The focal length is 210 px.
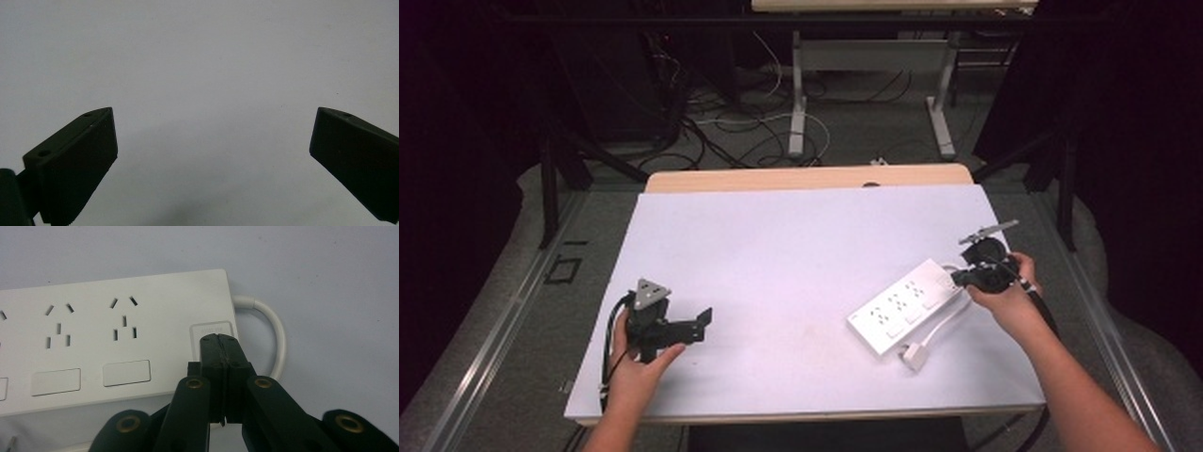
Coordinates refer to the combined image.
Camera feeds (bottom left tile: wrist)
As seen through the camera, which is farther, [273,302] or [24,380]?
[273,302]

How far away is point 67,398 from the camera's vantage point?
0.126 m

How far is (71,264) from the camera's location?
178 mm

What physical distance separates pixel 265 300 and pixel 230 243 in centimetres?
6.4

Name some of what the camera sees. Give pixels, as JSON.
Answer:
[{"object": "switch", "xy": [212, 331]}]

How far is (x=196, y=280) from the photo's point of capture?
0.151 meters

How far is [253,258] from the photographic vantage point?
185mm

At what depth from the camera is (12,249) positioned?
0.180 m

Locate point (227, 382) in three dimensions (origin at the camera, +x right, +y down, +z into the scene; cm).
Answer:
(1.1, 1.6, 7.8)

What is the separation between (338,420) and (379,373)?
0.145 meters

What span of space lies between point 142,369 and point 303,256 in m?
0.173

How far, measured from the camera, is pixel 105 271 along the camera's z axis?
0.178 m

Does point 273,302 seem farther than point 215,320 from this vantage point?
Yes

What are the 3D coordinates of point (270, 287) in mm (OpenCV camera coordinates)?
(62, -45, 178)

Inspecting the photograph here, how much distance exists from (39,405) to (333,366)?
209 mm

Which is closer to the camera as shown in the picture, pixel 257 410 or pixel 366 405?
pixel 257 410

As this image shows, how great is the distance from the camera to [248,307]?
16.5 cm

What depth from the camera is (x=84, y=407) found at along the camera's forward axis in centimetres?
14.8
